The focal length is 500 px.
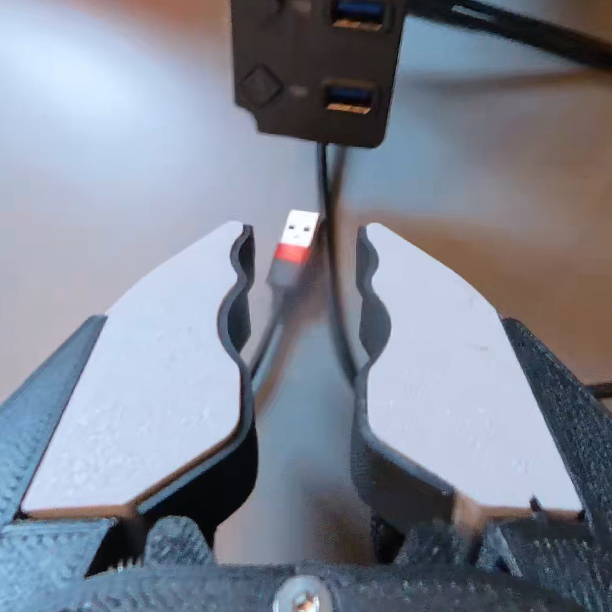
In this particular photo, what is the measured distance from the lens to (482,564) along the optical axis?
0.222 ft

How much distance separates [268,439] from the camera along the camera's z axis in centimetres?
16.6

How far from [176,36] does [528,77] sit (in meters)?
0.143

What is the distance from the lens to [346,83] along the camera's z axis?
131 mm

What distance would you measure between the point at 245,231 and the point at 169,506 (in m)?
0.068

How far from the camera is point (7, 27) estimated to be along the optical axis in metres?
0.211

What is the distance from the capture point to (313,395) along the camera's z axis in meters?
0.168

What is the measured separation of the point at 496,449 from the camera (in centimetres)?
7.2

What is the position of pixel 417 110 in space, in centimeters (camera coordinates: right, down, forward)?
(4.3, -7.6, 18.4)

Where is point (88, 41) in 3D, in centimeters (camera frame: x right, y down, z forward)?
(-9.3, -11.5, 20.5)

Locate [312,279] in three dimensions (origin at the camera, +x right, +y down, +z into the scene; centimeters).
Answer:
(0.3, -1.1, 17.6)

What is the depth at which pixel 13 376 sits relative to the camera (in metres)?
0.179

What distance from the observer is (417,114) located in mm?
184

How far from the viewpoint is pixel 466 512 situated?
0.066 meters
